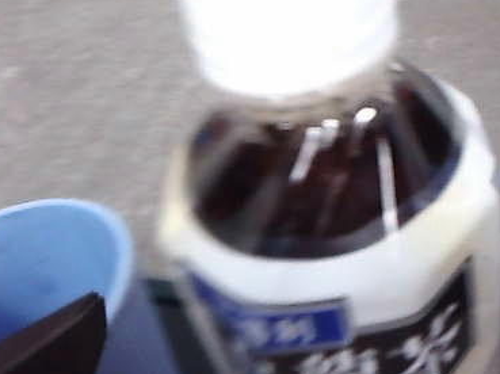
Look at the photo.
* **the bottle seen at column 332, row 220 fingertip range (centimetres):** 3.8
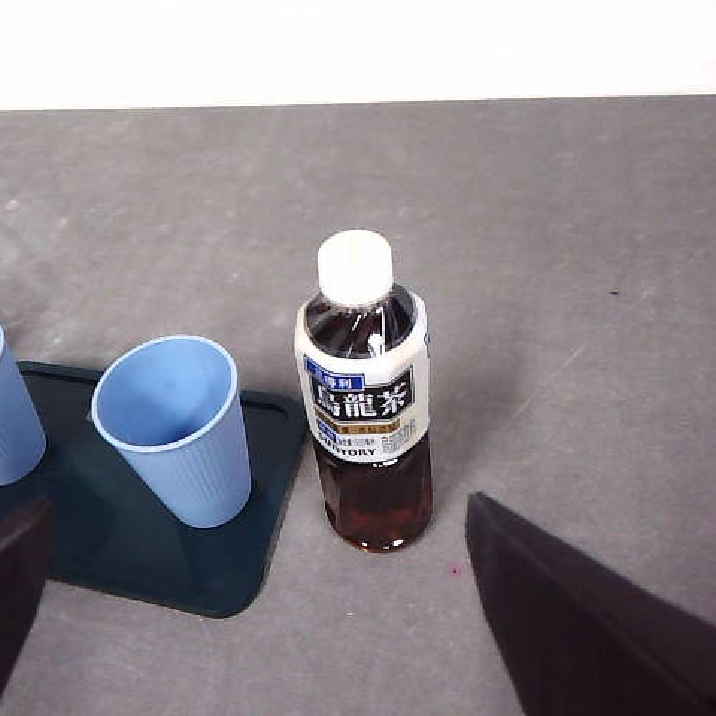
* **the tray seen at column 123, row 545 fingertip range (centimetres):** 33.0
